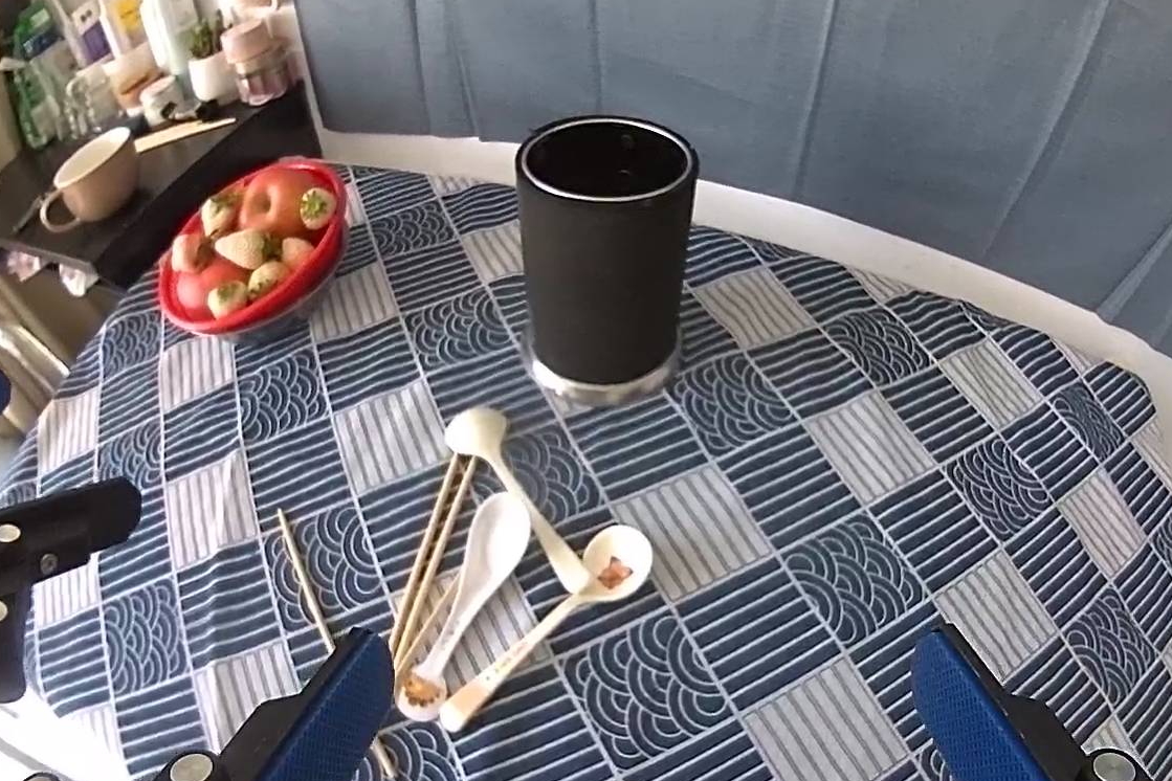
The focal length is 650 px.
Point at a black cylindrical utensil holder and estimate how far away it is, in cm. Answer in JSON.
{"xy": [632, 241], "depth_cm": 33.9}
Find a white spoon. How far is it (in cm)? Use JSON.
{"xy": [620, 543], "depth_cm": 37.2}
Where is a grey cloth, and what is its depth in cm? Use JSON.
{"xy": [1114, 34], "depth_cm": 31.7}
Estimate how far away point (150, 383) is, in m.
0.427
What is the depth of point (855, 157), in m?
0.513
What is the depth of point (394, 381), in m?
0.442
